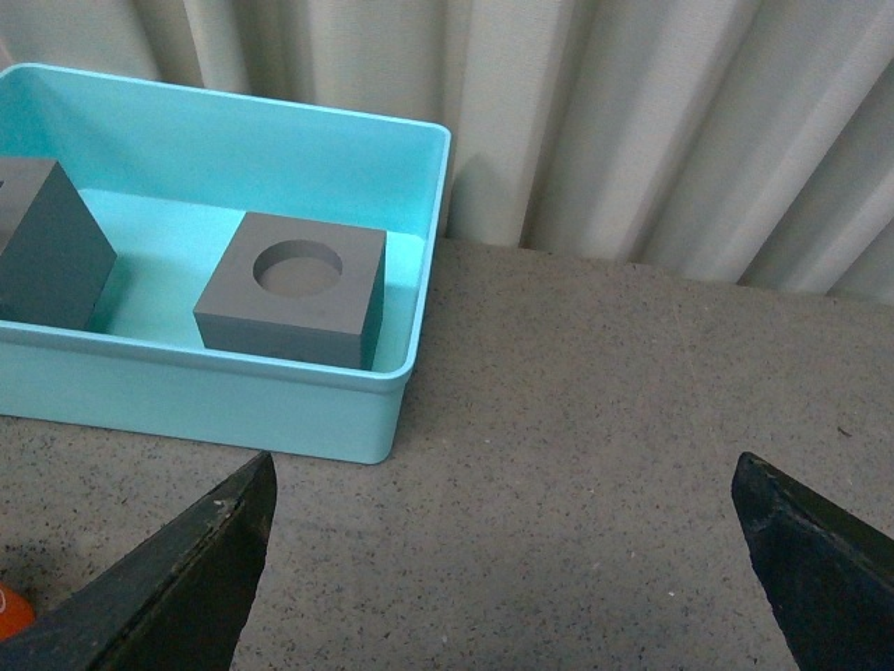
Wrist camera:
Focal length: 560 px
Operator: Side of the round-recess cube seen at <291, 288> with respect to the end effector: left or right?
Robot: Left.
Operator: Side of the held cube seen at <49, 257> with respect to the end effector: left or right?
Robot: Left.
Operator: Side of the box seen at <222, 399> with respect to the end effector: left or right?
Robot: Left.
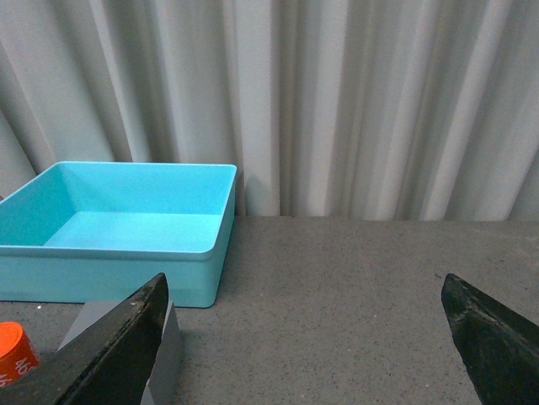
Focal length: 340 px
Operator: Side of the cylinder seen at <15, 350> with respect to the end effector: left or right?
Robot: Left.
